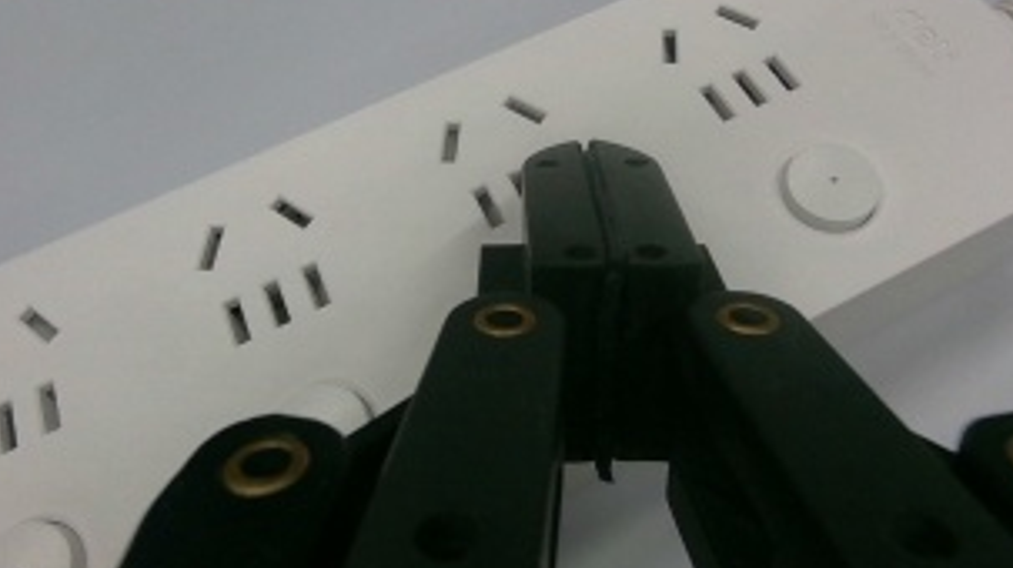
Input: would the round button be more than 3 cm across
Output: No
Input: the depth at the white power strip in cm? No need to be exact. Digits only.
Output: 12
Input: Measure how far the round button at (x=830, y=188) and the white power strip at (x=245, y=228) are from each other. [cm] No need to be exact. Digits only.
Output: 9
